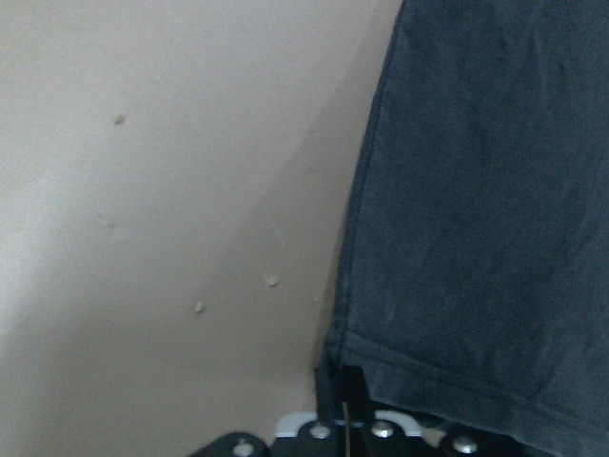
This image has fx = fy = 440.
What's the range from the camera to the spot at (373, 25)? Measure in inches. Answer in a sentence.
The distance from the camera to the spot at (373, 25) comes out to 8.8 inches.
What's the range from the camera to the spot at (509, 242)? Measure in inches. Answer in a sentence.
The distance from the camera to the spot at (509, 242) comes out to 8.3 inches.
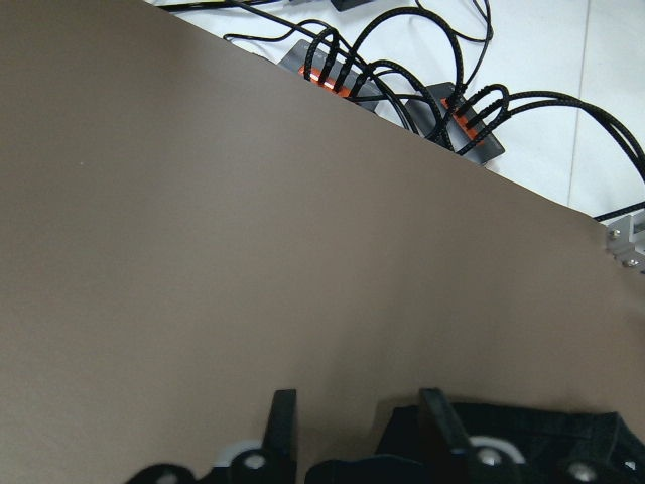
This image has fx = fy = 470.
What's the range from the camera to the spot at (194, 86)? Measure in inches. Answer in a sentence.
The distance from the camera to the spot at (194, 86) comes out to 12.0 inches.
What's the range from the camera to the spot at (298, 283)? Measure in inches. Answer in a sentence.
The distance from the camera to the spot at (298, 283) comes out to 11.1 inches.
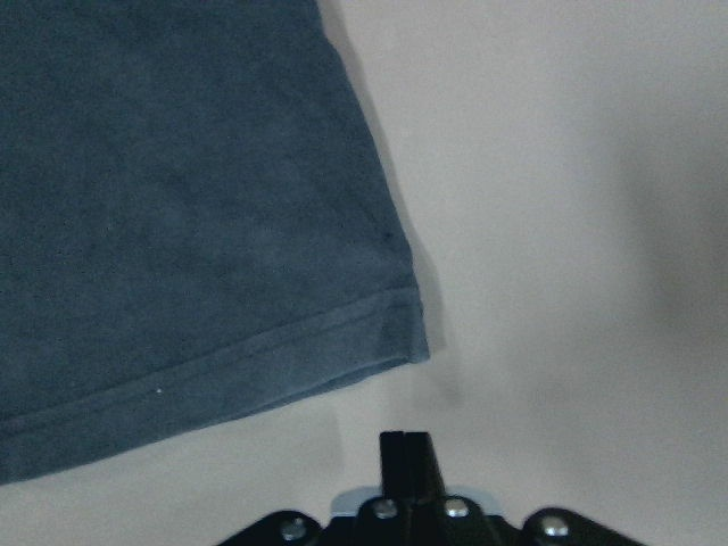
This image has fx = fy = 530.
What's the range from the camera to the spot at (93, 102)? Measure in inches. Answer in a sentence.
The distance from the camera to the spot at (93, 102) comes out to 7.0 inches.
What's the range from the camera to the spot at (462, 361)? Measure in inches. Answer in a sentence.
The distance from the camera to the spot at (462, 361) comes out to 7.6 inches.
